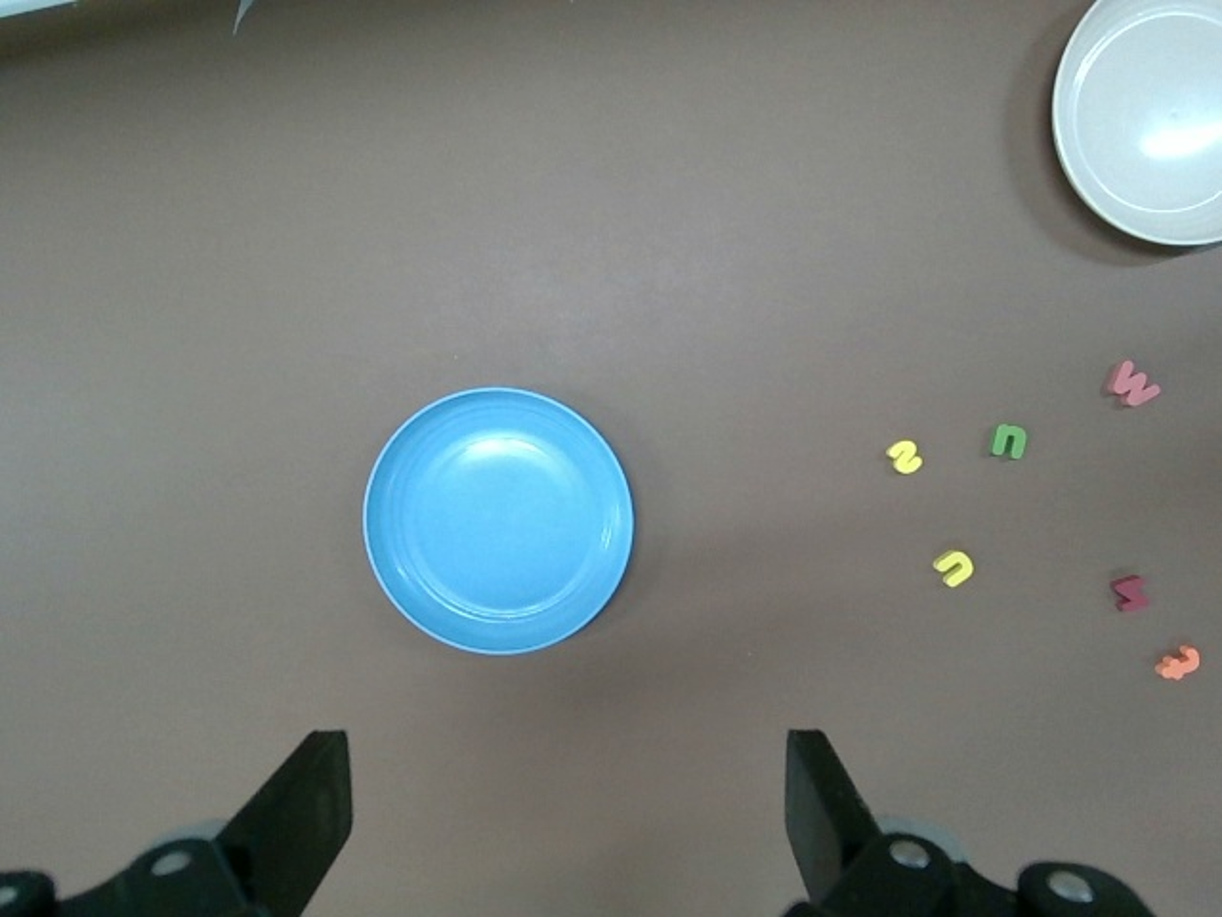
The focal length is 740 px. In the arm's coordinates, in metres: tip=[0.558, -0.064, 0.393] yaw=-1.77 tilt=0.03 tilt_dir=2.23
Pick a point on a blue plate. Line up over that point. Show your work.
Blue plate: pixel (499, 501)
Where the gripper would land: (613, 493)
Gap right in the image: about -0.088 m
Gap up in the image: about -0.005 m
Image right, in the arm's axes = (cos(yaw), sin(yaw)) = (cos(-1.77), sin(-1.77)) = (-0.198, -0.980)
Image up, in the arm's axes = (-sin(yaw), cos(yaw)) = (0.980, -0.198)
Move = gap right * image right + gap up * image up = -0.088 * (-0.198, -0.980) + (-0.005) * (0.980, -0.198) = (0.013, 0.087) m
Goal = tip + move = (0.558, -0.064) + (0.013, 0.087) = (0.571, 0.023) m
Length of the move = sqrt(0.013^2 + 0.087^2) = 0.088 m
Lined up before moving (within 0.02 m)? 0.088 >= 0.02, so no
